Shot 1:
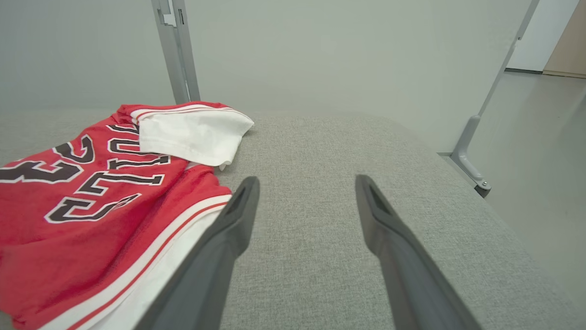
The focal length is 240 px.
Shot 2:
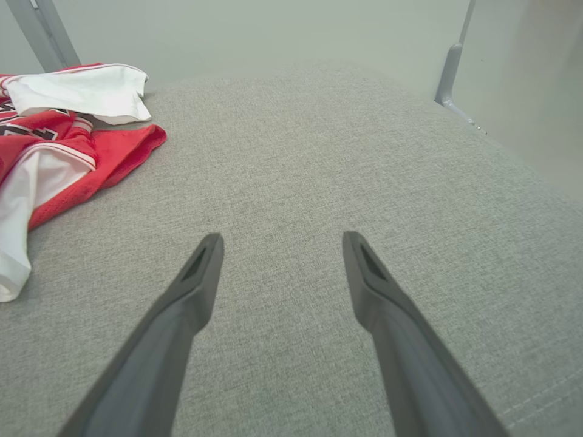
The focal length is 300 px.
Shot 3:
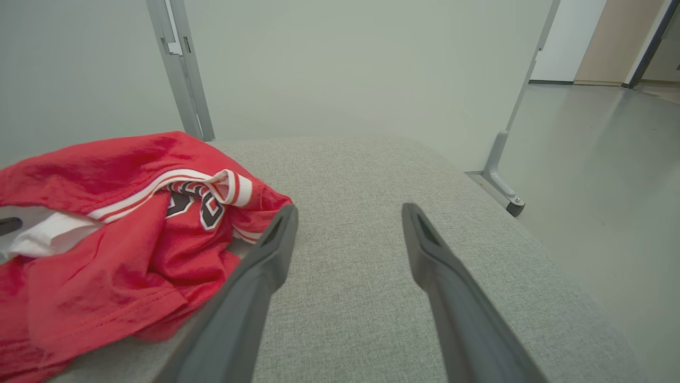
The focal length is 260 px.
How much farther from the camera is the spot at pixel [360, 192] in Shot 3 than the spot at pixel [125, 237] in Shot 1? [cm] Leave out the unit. 13.9
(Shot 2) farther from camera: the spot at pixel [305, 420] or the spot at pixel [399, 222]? spot at pixel [399, 222]
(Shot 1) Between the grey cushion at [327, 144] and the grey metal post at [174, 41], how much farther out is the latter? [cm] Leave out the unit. 25.6
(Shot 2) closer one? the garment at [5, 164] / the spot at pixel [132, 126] garment at [5, 164]
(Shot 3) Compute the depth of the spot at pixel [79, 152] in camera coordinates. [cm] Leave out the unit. 21.6
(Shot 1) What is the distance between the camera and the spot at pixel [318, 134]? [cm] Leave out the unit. 37.9
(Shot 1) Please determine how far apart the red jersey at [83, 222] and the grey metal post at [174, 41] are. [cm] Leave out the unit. 57.2
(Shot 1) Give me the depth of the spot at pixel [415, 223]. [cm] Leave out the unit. 24.8
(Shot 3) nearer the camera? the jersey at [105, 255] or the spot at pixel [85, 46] jersey at [105, 255]
